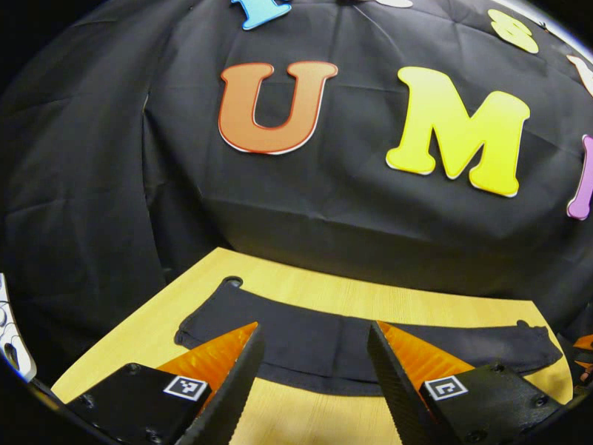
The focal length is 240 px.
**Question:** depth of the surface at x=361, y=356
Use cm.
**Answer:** ~35 centimetres

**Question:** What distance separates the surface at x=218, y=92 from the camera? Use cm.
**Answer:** ~49 centimetres

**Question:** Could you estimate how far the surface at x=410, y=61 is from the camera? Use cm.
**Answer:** ~35 centimetres

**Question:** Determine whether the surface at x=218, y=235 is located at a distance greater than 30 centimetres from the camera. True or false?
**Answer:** true

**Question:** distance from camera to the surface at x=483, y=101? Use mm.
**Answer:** ~332 millimetres

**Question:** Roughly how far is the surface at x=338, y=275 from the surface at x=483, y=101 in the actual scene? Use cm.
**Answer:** ~62 centimetres

